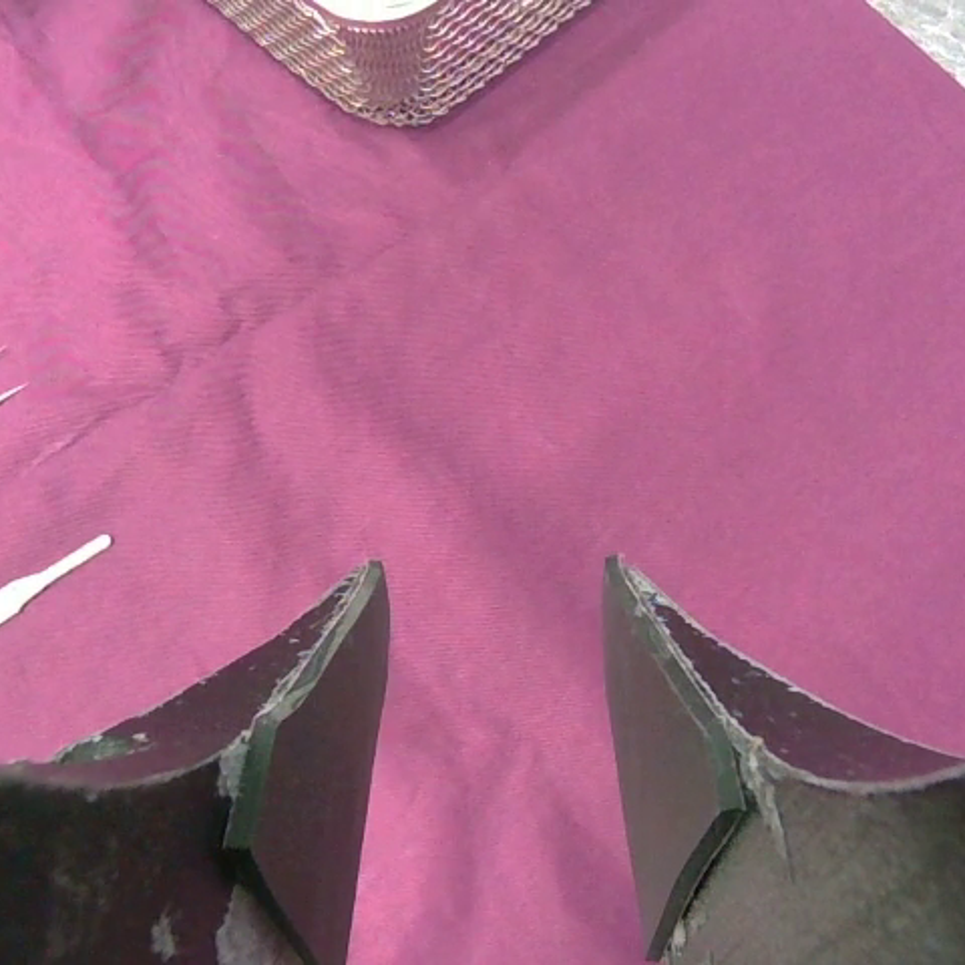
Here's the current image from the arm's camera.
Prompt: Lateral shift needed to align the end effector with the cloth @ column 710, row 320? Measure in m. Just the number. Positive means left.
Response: -0.076

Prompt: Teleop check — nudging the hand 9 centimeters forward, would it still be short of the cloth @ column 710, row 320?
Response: yep

